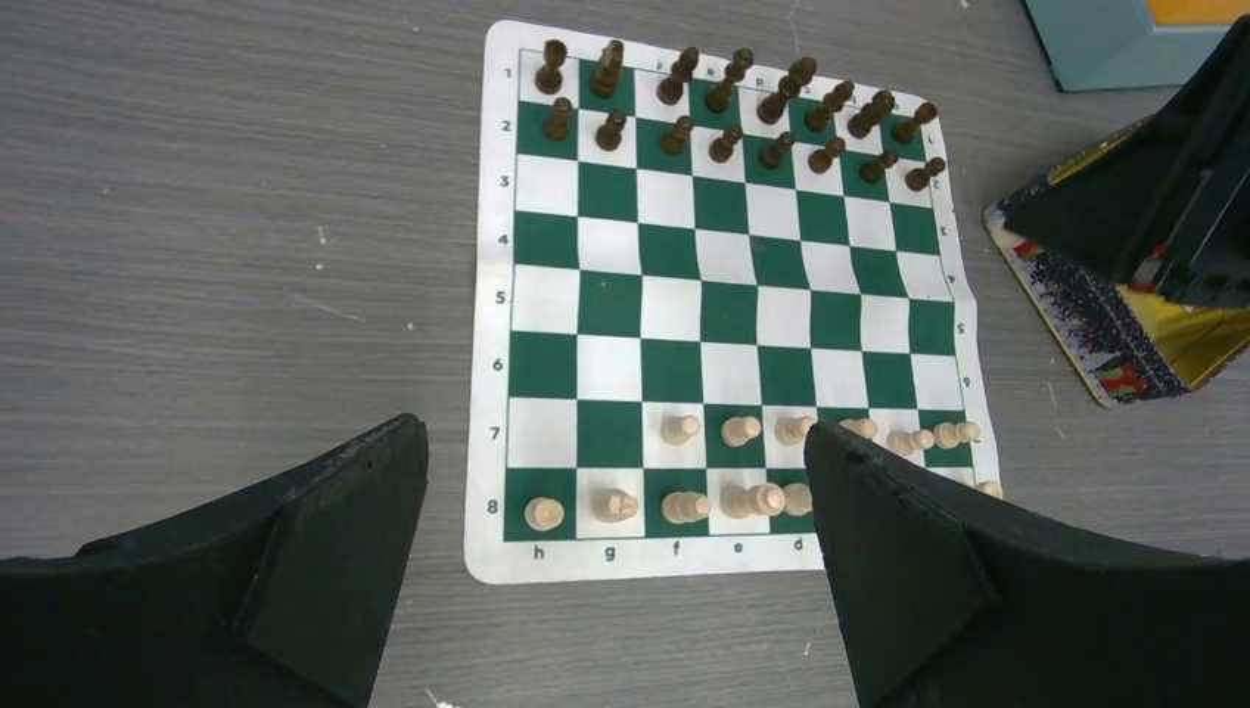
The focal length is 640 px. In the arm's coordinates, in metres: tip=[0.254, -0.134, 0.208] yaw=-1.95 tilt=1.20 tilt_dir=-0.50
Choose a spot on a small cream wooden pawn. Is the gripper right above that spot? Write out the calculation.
Small cream wooden pawn: at (740, 431)
Spot straight below the gripper: (511, 505)
Offset right in the image ≈ 0.121 m
Offset up in the image ≈ 0.041 m
Image right, in the arm's axes = (cos(yaw), sin(yaw)) = (cos(-1.95), sin(-1.95)) = (-0.370, -0.929)
Image up, in the arm's axes = (-sin(yaw), cos(yaw)) = (0.929, -0.370)
Move = offset right × image right + offset up × image up = 0.121 × (-0.370, -0.929) + 0.041 × (0.929, -0.370) = (-0.007, -0.128) m
Goal = tip + move = (0.254, -0.134) + (-0.007, -0.128) = (0.247, -0.262) m
Distance to move = √((-0.007)² + (-0.128)²) = 0.128 m
Lined up (within 0.02 m)? 0.128 ≥ 0.02, so no
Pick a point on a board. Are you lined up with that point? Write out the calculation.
Board: at (714, 291)
Spot straight below the gripper: (511, 505)
Offset right in the image ≈ 0.113 m
Offset up in the image ≈ 0.126 m
Image right, in the arm's axes = (cos(yaw), sin(yaw)) = (cos(-1.95), sin(-1.95)) = (-0.370, -0.929)
Image up, in the arm's axes = (-sin(yaw), cos(yaw)) = (0.929, -0.370)
Move = offset right × image right + offset up × image up = 0.113 × (-0.370, -0.929) + 0.126 × (0.929, -0.370) = (0.075, -0.152) m
Goal = tip + move = (0.254, -0.134) + (0.075, -0.152) = (0.329, -0.286) m
Distance to move = √(0.075² + (-0.152)²) = 0.169 m
Lined up (within 0.02 m)? 0.169 ≥ 0.02, so no
